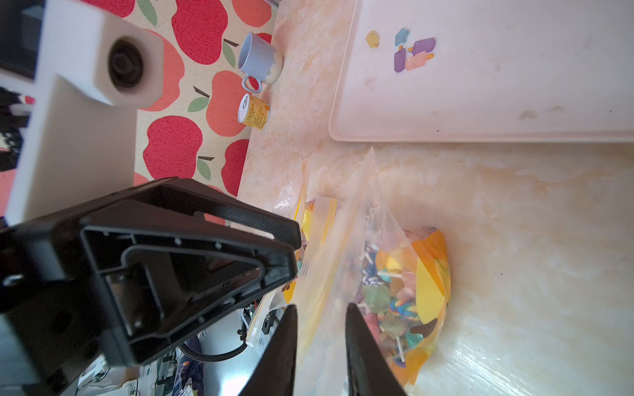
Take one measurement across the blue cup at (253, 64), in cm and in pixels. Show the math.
True size ~ 11.5 cm
Edges: (239, 56), (278, 77)
Apparent size = sqrt((278 - 239)**2 + (77 - 56)**2) = 44 px
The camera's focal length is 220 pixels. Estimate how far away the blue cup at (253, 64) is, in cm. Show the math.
Distance from the camera = focal length * true size / apparent size = 220 * 11.5 / 44 = 57.5 cm
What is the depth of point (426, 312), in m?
0.163
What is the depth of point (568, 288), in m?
0.157
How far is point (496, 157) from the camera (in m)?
0.203
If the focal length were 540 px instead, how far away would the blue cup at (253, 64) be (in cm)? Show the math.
Distance from the camera = focal length * true size / apparent size = 540 * 11.5 / 44 = 141.1 cm
